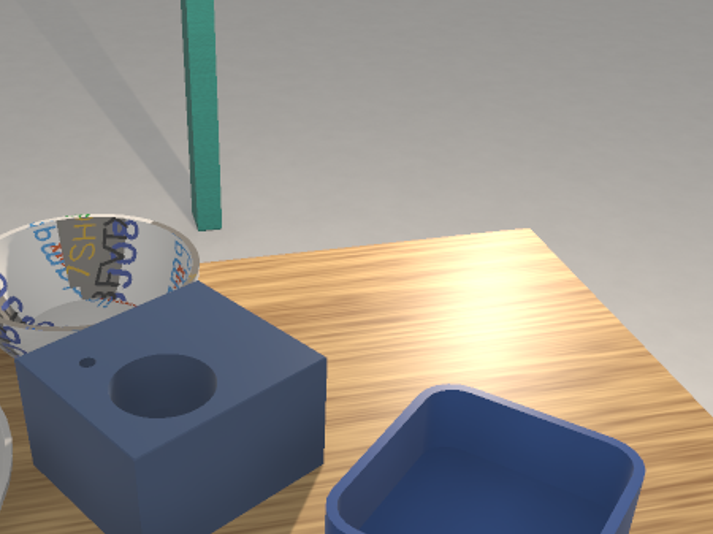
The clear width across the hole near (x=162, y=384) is 4.1 centimetres.
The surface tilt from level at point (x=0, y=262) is 72 degrees.
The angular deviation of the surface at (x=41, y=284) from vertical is 34 degrees.
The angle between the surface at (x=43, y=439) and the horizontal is 90 degrees.
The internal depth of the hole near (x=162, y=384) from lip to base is 2.7 centimetres.
